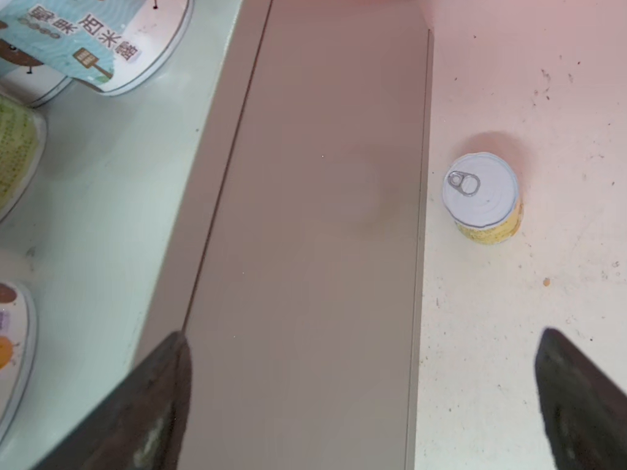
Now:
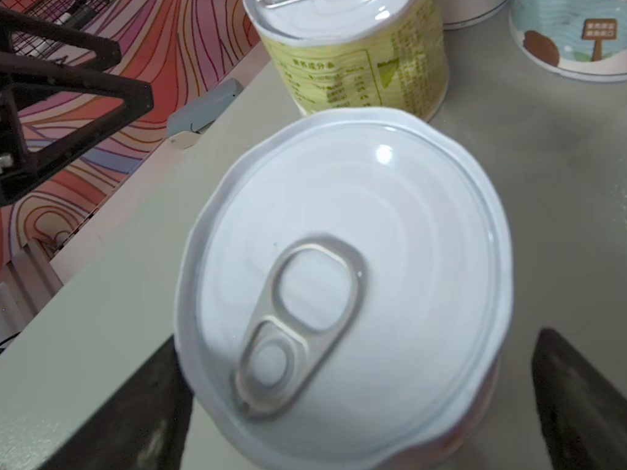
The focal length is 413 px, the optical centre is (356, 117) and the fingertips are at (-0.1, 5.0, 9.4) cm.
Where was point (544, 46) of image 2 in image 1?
[84, 82]
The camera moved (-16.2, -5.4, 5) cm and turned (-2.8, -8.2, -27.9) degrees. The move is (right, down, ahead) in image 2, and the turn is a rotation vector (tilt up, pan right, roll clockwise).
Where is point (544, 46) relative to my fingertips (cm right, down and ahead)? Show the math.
Match in image 1: (84, 82)
Lens distortion: small
With the camera's turn undone = (84, 82) rotated by (2.8, 8.2, 27.9) degrees = (206, -37)
Shift in x = 206 - 544 = -338 px
Pixels from centre = 206 - 356 = -150 px
Depth = (focal length × move right - pixels from centre × move ahead) / shift = (413 × (-16.2) - (-150) × 5) / (-338) = (-6690.6 - (-750)) / (-338) = -5940.6 / (-338) = 17.6 cm
Right of the camera ≈ 8.1 cm
Down from the camera ≈ -2.9 cm
Offset = (right, down, depth) - fingertips = (8.1, -2.9, 17.6) - (-0.1, 5.0, 9.4) = (8.2, -7.9, 8.2) cm
Between the fingers? no
